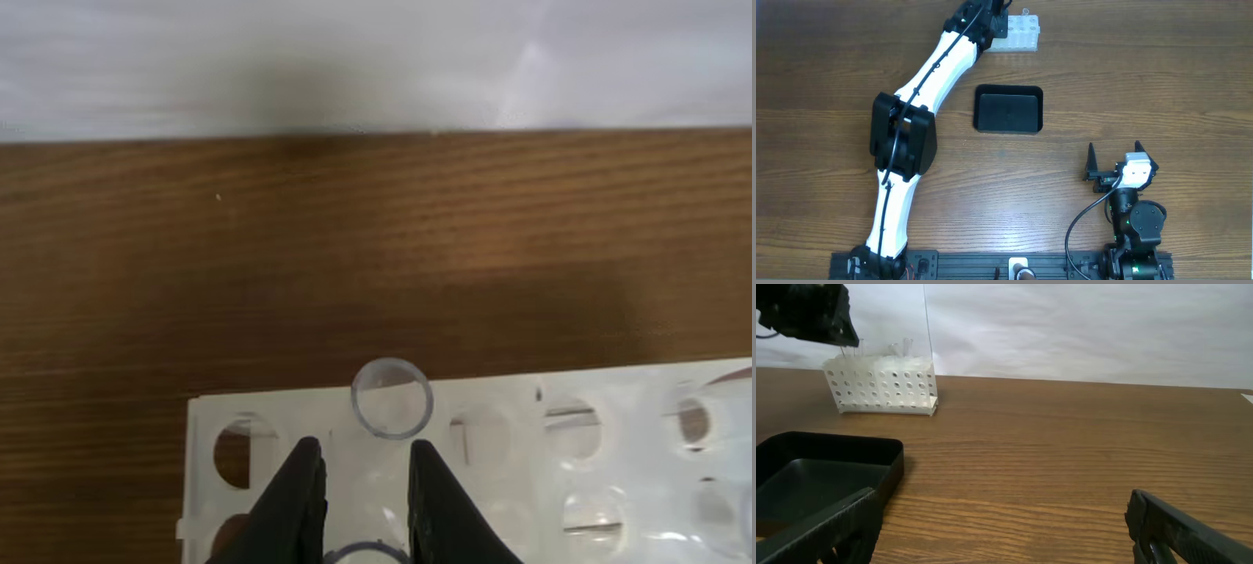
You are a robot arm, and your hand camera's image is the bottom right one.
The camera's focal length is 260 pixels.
depth from camera for the rack at [883, 385]
(in millimeters) About 449 mm
depth from camera for the point at [1026, 391]
(in millimeters) About 566 mm
depth from camera for the point at [1022, 330]
(in millimeters) About 567 mm
depth from camera for the tray at [826, 470]
(in millimeters) About 342 mm
depth from camera for the point at [1231, 338]
(in millimeters) About 543 mm
depth from camera for the point at [1218, 537]
(in millimeters) About 66 mm
So how far away from us is the point at [1166, 371] in this picture, in millimeters? About 594 mm
From where the camera is, is the point at [838, 443] the more distant one compared to the point at [1158, 307]? Answer yes or no. No
